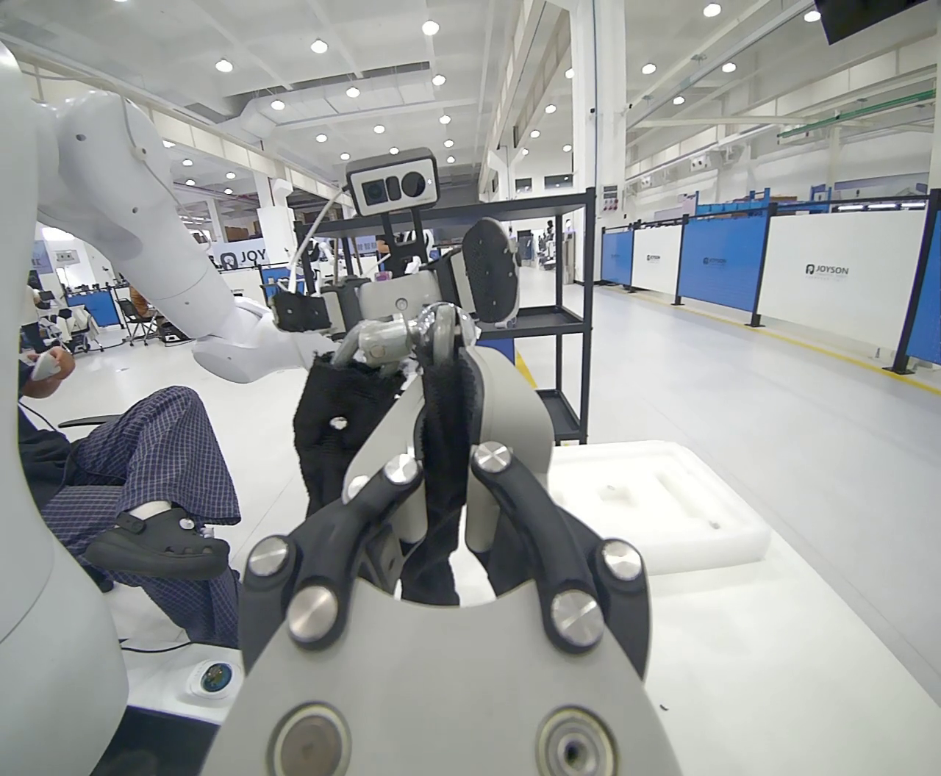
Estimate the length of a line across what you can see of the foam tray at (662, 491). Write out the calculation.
True size ~ 25.0 cm
Edges: (583, 446), (738, 564)
Size in pixels = sqrt((738 - 583)**2 + (564 - 446)**2) = 195 px
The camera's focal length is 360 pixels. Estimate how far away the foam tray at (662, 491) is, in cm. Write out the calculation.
Depth = focal length * true size / size in pixels = 360 * 25.0 / 195 = 46.2 cm
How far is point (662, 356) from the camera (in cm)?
277.1
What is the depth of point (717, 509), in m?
0.429
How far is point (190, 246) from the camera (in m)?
0.390
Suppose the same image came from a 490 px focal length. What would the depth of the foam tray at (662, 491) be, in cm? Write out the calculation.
Depth = focal length * true size / size in pixels = 490 * 25.0 / 195 = 62.8 cm
